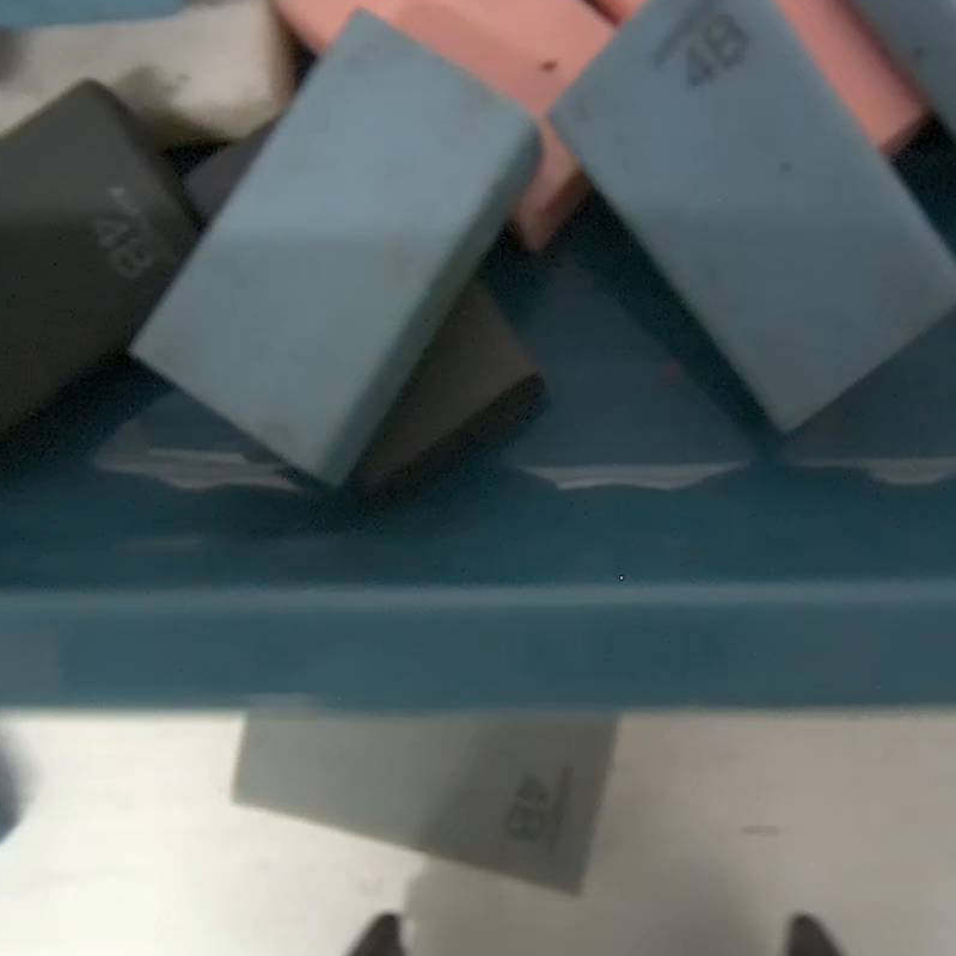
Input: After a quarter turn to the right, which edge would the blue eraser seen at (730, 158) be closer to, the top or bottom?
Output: bottom
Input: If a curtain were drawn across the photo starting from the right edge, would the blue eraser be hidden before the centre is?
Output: yes
